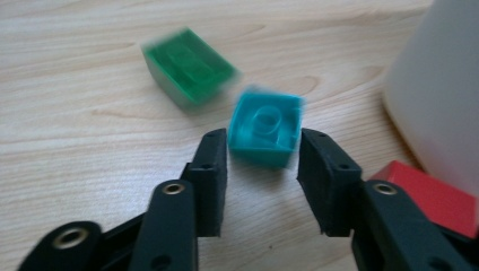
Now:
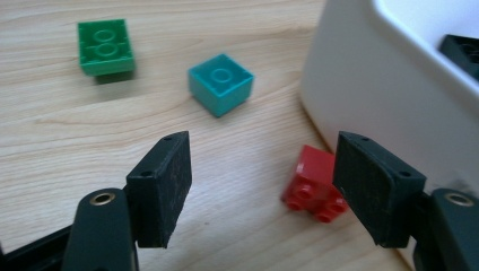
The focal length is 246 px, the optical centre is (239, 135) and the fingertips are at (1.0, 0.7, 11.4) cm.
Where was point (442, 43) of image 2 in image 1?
out of view
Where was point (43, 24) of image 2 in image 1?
[102, 7]
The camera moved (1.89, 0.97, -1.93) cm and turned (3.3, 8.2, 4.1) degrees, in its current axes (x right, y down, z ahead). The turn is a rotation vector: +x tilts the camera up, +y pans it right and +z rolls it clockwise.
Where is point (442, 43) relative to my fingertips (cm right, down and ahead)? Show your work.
Same point in image 1: out of view, so can't triangulate
Depth by eye ≈ 22.1 cm
Right of the camera ≈ 18.4 cm
Down from the camera ≈ -8.4 cm
From the fingertips = (right, down, depth) − fingertips = (18.4, -8.4, 22.1) − (1.0, 0.7, 11.4) = (17.4, -9.1, 10.7) cm
Between the fingers? no
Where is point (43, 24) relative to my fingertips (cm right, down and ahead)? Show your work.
Same point in image 1: (102, 7)
Lens distortion: small
Corrected for the turn = (102, 7) rotated by (-3.3, -8.2, -4.1) degrees = (47, 25)
Shift in x = 47 − 43 = 4 px, too small to triangulate
Depth by eye ≈ 20.2 cm
Right of the camera ≈ -16.3 cm
Down from the camera ≈ -9.3 cm
From the fingertips = (right, down, depth) − fingertips = (-16.3, -9.3, 20.2) − (1.0, 0.7, 11.4) = (-17.3, -10.0, 8.8) cm
Between the fingers? no
